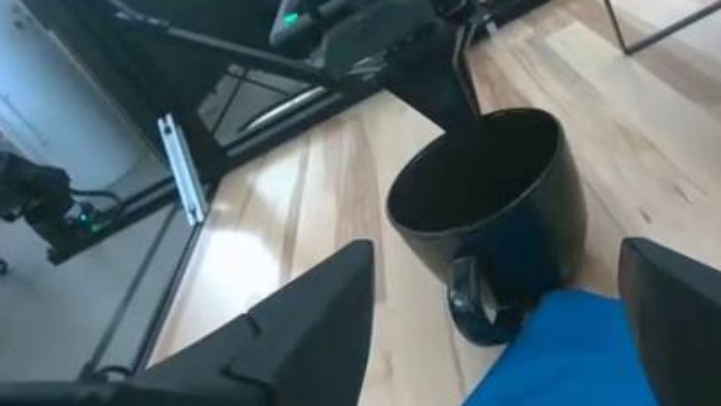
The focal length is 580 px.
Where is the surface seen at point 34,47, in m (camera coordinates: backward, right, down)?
(-3.862, -2.038, -0.993)

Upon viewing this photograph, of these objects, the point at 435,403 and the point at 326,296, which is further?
the point at 435,403

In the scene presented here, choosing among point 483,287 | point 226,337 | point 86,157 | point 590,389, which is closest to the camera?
point 226,337

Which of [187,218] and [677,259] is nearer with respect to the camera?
[677,259]

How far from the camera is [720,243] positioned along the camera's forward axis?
0.294 m

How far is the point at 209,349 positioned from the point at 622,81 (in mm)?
483

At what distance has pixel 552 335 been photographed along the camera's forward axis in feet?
0.979

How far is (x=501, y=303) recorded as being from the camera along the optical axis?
31.9 centimetres

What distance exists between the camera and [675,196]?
0.338 m

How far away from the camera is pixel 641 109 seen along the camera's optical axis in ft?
1.387

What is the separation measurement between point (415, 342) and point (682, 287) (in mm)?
302

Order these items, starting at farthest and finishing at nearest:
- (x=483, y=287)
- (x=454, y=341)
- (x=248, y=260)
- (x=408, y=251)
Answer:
(x=248, y=260) → (x=408, y=251) → (x=454, y=341) → (x=483, y=287)

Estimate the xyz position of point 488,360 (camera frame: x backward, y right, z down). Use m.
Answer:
(-0.327, 0.073, 0.089)

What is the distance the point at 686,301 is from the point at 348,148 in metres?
0.600

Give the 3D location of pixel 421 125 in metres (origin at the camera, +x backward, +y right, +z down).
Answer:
(-0.614, 0.066, -0.083)

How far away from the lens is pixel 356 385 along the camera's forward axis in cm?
9.5

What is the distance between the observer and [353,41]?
0.283 metres

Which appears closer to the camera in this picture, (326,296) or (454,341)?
(326,296)

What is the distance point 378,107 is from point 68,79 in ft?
12.500

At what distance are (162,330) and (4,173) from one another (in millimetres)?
428

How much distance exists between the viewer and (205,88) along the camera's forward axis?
2.600 ft

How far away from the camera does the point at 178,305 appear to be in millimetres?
588

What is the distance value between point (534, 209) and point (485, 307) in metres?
0.059
